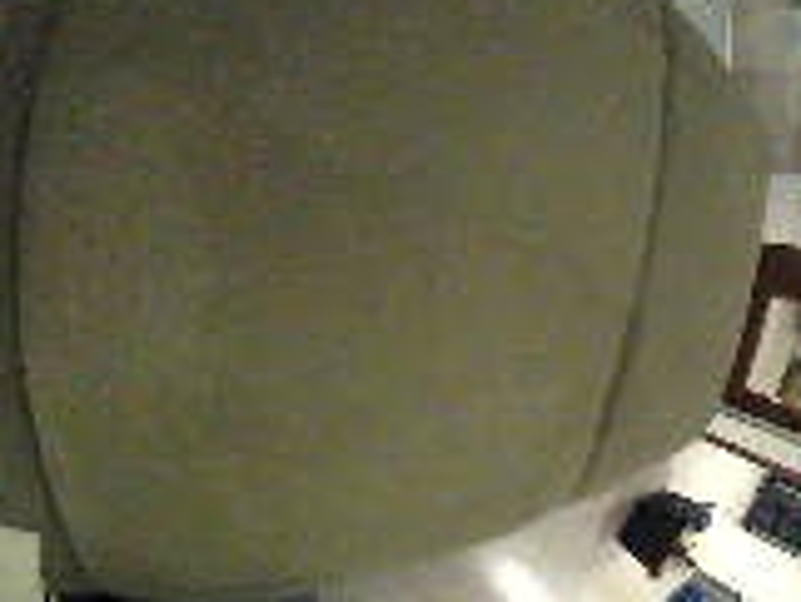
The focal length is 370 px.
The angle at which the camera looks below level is 62°.
